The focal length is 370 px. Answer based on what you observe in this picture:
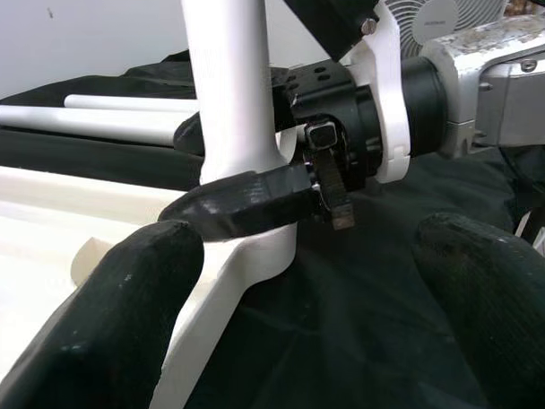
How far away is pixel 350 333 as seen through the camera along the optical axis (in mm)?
199

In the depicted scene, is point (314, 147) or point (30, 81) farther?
point (30, 81)

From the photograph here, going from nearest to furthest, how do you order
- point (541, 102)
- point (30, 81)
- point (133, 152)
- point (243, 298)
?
point (541, 102) < point (243, 298) < point (133, 152) < point (30, 81)

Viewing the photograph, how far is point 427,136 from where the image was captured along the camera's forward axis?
6.50 inches

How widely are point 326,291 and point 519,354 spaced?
165 mm

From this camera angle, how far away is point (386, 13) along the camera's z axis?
138 millimetres

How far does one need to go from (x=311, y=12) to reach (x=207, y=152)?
0.299 feet

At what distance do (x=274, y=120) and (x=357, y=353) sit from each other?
0.13 metres

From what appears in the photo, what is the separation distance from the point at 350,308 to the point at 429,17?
0.53m

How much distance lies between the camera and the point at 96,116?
0.38m

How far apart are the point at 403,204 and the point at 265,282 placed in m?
0.13

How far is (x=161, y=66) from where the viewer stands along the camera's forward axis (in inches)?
26.28

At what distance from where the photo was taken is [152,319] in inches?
2.68

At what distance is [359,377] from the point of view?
17.8 centimetres

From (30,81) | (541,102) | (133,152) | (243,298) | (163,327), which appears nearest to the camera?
(163,327)

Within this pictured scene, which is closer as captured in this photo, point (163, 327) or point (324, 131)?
point (163, 327)

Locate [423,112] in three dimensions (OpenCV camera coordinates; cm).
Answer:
(6.6, -4.0, 16.0)

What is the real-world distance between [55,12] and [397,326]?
0.59 m

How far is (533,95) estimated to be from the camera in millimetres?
150

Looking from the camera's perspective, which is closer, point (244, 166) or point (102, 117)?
point (244, 166)

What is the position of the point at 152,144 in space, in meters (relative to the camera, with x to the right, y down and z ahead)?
(-0.118, -0.059, 0.360)

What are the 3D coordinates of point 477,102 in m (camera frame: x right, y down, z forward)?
(0.088, -0.044, 0.156)

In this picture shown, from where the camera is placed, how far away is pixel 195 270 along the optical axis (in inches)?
3.64
